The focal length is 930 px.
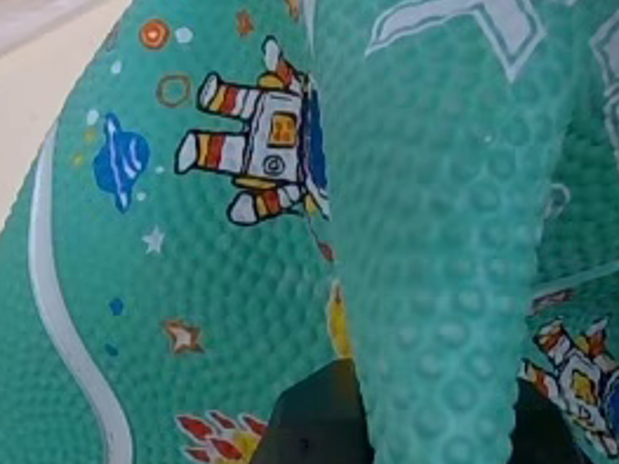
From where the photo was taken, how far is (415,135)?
0.219 feet

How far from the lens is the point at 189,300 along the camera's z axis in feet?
0.40

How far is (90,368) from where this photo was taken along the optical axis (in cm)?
12.6

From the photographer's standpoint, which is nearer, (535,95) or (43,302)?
(535,95)

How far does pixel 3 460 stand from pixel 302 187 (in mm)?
61

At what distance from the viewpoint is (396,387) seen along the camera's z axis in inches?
2.51

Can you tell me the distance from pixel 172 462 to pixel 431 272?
0.216 feet

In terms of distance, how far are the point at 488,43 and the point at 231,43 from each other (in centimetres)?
5.3

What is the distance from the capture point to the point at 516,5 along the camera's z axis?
7.4 cm

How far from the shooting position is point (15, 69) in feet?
1.24

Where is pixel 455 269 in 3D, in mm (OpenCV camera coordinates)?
(10, 3, 64)

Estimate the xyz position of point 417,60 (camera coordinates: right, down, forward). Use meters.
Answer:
(0.008, -0.013, 0.070)

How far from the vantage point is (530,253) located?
6.7 centimetres

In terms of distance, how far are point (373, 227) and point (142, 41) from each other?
0.07 meters

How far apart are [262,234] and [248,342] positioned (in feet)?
0.04

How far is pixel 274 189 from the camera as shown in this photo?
116 millimetres

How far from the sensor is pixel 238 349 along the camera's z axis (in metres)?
0.12

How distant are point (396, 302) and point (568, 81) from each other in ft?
0.07

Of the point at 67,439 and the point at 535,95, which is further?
the point at 67,439

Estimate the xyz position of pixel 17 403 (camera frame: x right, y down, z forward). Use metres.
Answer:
(-0.042, 0.025, 0.133)
